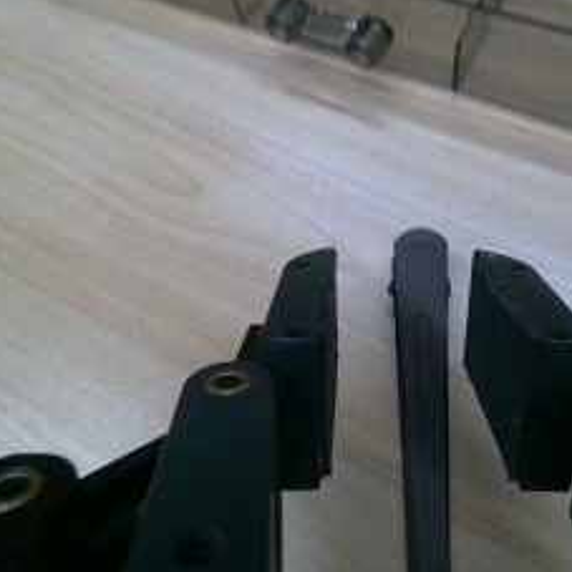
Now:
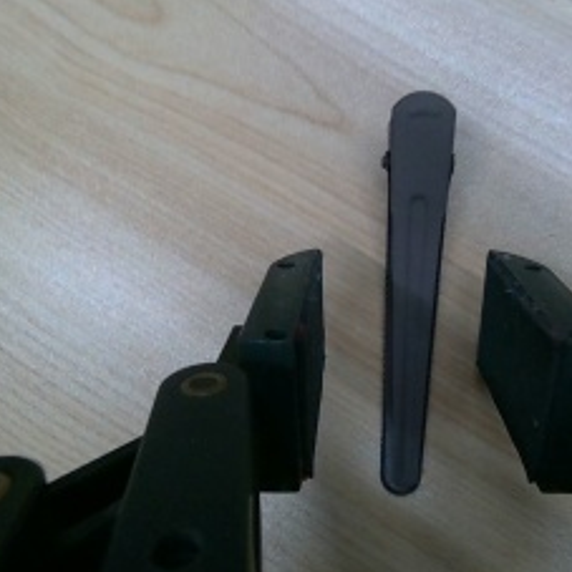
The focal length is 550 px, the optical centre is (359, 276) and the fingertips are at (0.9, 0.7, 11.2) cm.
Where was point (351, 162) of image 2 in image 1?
[362, 295]
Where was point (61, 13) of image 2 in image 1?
[116, 193]
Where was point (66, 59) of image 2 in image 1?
[117, 226]
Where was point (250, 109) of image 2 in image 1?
[273, 257]
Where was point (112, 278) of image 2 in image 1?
[143, 409]
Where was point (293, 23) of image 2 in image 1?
[308, 191]
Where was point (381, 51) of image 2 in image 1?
[381, 207]
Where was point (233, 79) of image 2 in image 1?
[258, 235]
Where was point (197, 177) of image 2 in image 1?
[224, 314]
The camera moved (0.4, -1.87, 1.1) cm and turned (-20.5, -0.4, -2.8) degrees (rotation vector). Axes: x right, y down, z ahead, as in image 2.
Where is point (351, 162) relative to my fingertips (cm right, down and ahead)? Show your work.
Match in image 1: (362, 295)
Lens distortion: small
With the camera's turn undone = (362, 295) rotated by (20.5, 0.4, 2.8) degrees = (370, 92)
Shift in y = 92 − 162 = -70 px
Pixels from centre = 92 − 276 = -184 px
Depth = (focal length × move down − pixels from centre × move ahead) ÷ shift = (550 × (-1.87) − (-184) × 1.1) ÷ (-70) = (-1028.5 − (-202.4)) ÷ (-70) = -826.1 ÷ (-70) = 11.8 cm
Right of the camera = (x − centre x) × depth ÷ focal length = (351 − 359) × 11.8 ÷ 550 = -0.2 cm
Down from the camera = (y − centre y) × depth ÷ focal length = (162 − 276) × 11.8 ÷ 550 = -2.4 cm
Offset = (right, down, depth) − fingertips = (-0.2, -2.4, 11.8) − (0.9, 0.7, 11.2) = (-1.1, -3.1, 0.6) cm
Between the fingers? no
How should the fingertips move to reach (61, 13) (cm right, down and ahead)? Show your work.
Match in image 1: (116, 193)
Lens distortion: small
With the camera's turn undone = (116, 193) rotated by (20.5, 0.4, 2.8) degrees = (98, -43)
Shift in y = -43 − 13 = -56 px
Pixels from centre = -43 − 276 = -319 px
Depth = (focal length × move down − pixels from centre × move ahead) ÷ shift = (550 × (-1.87) − (-319) × 1.1) ÷ (-56) = (-1028.5 − (-350.9)) ÷ (-56) = -677.6 ÷ (-56) = 12.1 cm
Right of the camera = (x − centre x) × depth ÷ focal length = (61 − 359) × 12.1 ÷ 550 = -6.6 cm
Down from the camera = (y − centre y) × depth ÷ focal length = (13 − 276) × 12.1 ÷ 550 = -5.8 cm
Offset = (right, down, depth) − fingertips = (-6.6, -5.8, 12.1) − (0.9, 0.7, 11.2) = (-7.5, -6.5, 0.9) cm
Between the fingers? no
